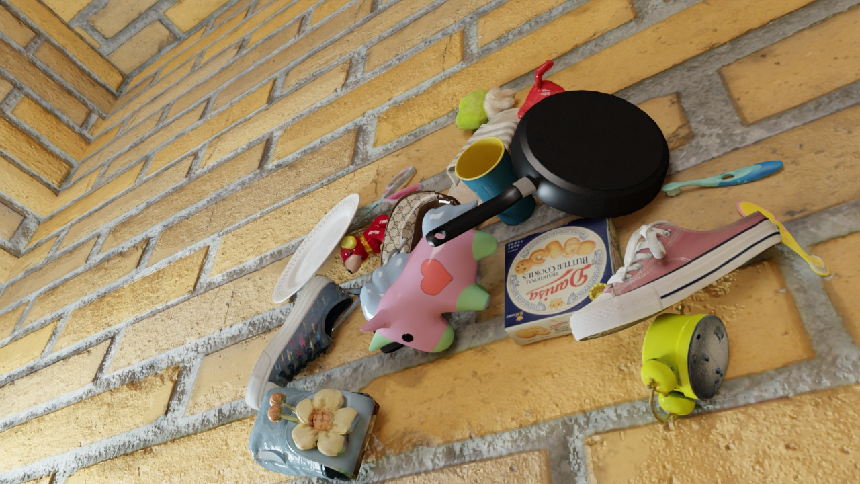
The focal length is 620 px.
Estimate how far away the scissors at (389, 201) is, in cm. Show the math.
Edge pixels: (352, 220), (416, 172)
True size across the view ≈ 14.3 cm
Size in pixels = √((416 − 352)² + (220 − 172)²) = 80 px
Depth = focal length × true size ÷ size in pixels = 620 × 14.3 ÷ 80 = 110.8 cm
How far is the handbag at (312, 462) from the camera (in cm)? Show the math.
Edge pixels: (250, 433), (368, 433)
True size across the view ≈ 15.8 cm
Size in pixels = 368 − 250 = 118 px
Depth = focal length × true size ÷ size in pixels = 620 × 15.8 ÷ 118 = 83.0 cm
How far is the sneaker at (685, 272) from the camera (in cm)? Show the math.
Edge pixels: (571, 332), (771, 221)
True size across the view ≈ 24.0 cm
Size in pixels = √((771 − 571)² + (332 − 221)²) = 229 px
Depth = focal length × true size ÷ size in pixels = 620 × 24.0 ÷ 229 = 65.0 cm
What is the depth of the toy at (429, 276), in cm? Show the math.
Edge pixels: (476, 201), (362, 330)
True size across the view ≈ 23.1 cm
Size in pixels = √((476 − 362)² + (330 − 201)²) = 172 px
Depth = focal length × true size ÷ size in pixels = 620 × 23.1 ÷ 172 = 83.3 cm
